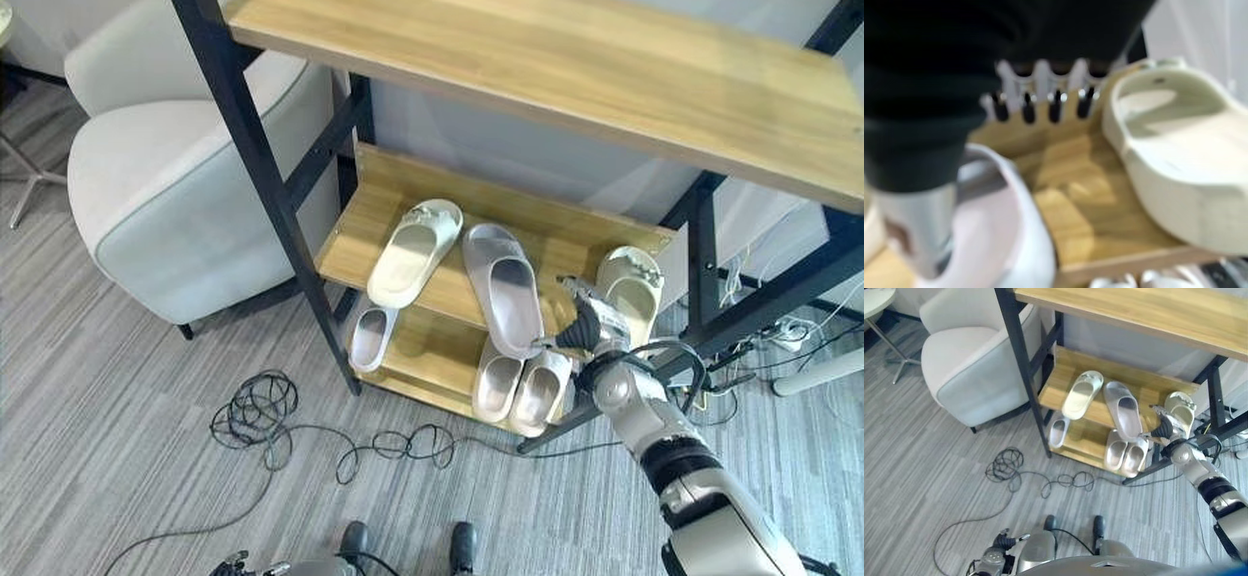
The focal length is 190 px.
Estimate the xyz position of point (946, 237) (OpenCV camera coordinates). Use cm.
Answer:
(-5.5, 4.7, 10.5)

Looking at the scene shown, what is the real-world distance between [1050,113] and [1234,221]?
13.3cm

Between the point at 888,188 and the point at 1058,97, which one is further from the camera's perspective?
the point at 1058,97

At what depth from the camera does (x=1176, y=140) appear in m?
0.176

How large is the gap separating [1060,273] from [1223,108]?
0.685 ft

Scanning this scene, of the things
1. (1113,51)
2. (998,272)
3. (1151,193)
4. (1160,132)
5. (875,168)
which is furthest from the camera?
(1160,132)

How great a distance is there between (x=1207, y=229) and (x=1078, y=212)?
0.098 meters

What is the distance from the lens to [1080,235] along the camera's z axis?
16.9cm

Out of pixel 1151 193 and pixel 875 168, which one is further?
pixel 1151 193

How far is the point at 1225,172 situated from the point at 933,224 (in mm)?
190

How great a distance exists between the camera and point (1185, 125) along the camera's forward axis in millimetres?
184

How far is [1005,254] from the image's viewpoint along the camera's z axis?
177mm

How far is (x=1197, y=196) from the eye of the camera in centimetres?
11.6

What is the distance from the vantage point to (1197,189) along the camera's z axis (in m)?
0.116

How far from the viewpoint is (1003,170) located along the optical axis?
0.179 meters

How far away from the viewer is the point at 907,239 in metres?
0.093

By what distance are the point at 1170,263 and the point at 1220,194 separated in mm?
66

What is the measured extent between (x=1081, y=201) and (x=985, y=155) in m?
0.115

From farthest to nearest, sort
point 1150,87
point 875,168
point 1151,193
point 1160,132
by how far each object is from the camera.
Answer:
1. point 1150,87
2. point 1160,132
3. point 1151,193
4. point 875,168

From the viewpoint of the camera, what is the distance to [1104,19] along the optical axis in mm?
68

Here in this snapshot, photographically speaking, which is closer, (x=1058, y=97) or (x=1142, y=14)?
(x=1142, y=14)

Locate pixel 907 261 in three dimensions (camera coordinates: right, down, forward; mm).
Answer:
(-78, 61, 106)

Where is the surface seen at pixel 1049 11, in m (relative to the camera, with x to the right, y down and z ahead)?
(0.001, -0.045, 0.060)
